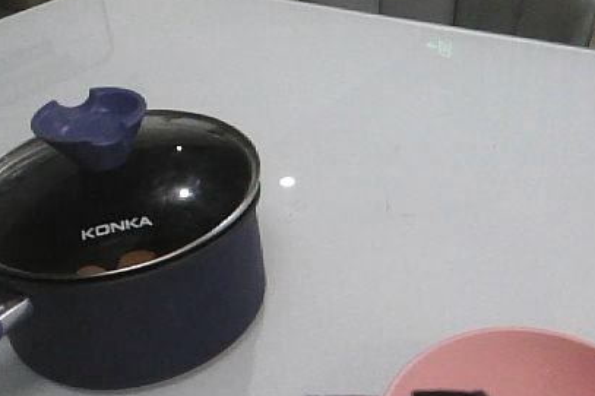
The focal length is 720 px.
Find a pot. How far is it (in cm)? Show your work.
Location: (108, 234)
Endpoints: (72, 385), (133, 92)
Apparent size = √((133 - 72)² + (385 - 92)²) = 299 px
Real size ≈ 17.0 cm
Distance from the camera = focal length × real size / apparent size = 720 × 17.0 / 299 = 40.9 cm
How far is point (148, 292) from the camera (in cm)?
37.4
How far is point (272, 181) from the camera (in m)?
0.61
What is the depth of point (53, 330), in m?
0.38
